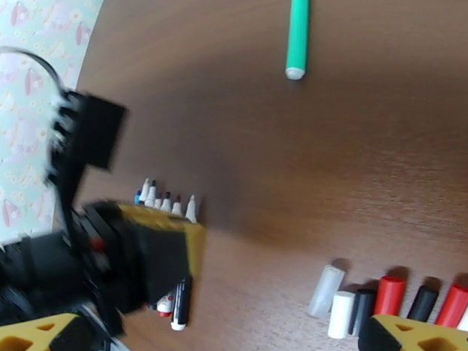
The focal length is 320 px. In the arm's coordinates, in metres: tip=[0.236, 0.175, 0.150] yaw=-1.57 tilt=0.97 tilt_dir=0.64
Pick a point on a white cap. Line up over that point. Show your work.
White cap: at (343, 299)
Spot straight below the gripper: (373, 283)
Offset right in the picture ~ -0.018 m
Offset up in the picture ~ -0.009 m
Picture right, in the arm's axes = (cos(yaw), sin(yaw)) = (cos(-1.57), sin(-1.57)) = (0.001, -1.000)
Picture up, in the arm's axes = (-sin(yaw), cos(yaw)) = (1.000, 0.001)
Move = offset right * picture right + offset up * picture up = -0.018 * (0.001, -1.000) + (-0.009) * (1.000, 0.001) = (-0.009, 0.018) m
New position = tip + move = (0.236, 0.175) + (-0.009, 0.018) = (0.227, 0.193) m
Length of the move = sqrt((-0.009)**2 + 0.018**2) = 0.02012 m
Lined up before moving (within 0.02 m)? 0.02012 >= 0.02, so no
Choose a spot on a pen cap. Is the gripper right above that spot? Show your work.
Pen cap: at (330, 280)
Spot straight below the gripper: (373, 283)
Offset right in the picture ~ -0.029 m
Offset up in the picture ~ 0.004 m
Picture right, in the arm's axes = (cos(yaw), sin(yaw)) = (cos(-1.57), sin(-1.57)) = (0.001, -1.000)
Picture up, in the arm's axes = (-sin(yaw), cos(yaw)) = (1.000, 0.001)
Move = offset right * picture right + offset up * picture up = -0.029 * (0.001, -1.000) + 0.004 * (1.000, 0.001) = (0.004, 0.029) m
New position = tip + move = (0.236, 0.175) + (0.004, 0.029) = (0.240, 0.204) m
Length of the move = sqrt(0.004**2 + 0.029**2) = 0.029 m
Lined up (within 0.02 m)? 0.029 >= 0.02, so no
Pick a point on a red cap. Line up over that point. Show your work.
Red cap: at (391, 286)
Spot straight below the gripper: (373, 283)
Offset right in the picture ~ 0.017 m
Offset up in the picture ~ -0.001 m
Picture right, in the arm's axes = (cos(yaw), sin(yaw)) = (cos(-1.57), sin(-1.57)) = (0.001, -1.000)
Picture up, in the arm's axes = (-sin(yaw), cos(yaw)) = (1.000, 0.001)
Move = offset right * picture right + offset up * picture up = 0.017 * (0.001, -1.000) + (-0.001) * (1.000, 0.001) = (-0.001, -0.017) m
New position = tip + move = (0.236, 0.175) + (-0.001, -0.017) = (0.235, 0.158) m
Length of the move = sqrt((-0.001)**2 + (-0.017)**2) = 0.017 m
Lined up before moving (within 0.02 m)? 0.017 < 0.02, so yes
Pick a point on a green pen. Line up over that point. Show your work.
Green pen: at (298, 15)
Spot straight below the gripper: (373, 283)
Offset right in the picture ~ -0.030 m
Offset up in the picture ~ 0.219 m
Picture right, in the arm's axes = (cos(yaw), sin(yaw)) = (cos(-1.57), sin(-1.57)) = (0.001, -1.000)
Picture up, in the arm's axes = (-sin(yaw), cos(yaw)) = (1.000, 0.001)
Move = offset right * picture right + offset up * picture up = -0.030 * (0.001, -1.000) + 0.219 * (1.000, 0.001) = (0.219, 0.030) m
New position = tip + move = (0.236, 0.175) + (0.219, 0.030) = (0.455, 0.205) m
Length of the move = sqrt(0.219**2 + 0.030**2) = 0.221 m
Lined up before moving (within 0.02 m)? 0.221 >= 0.02, so no
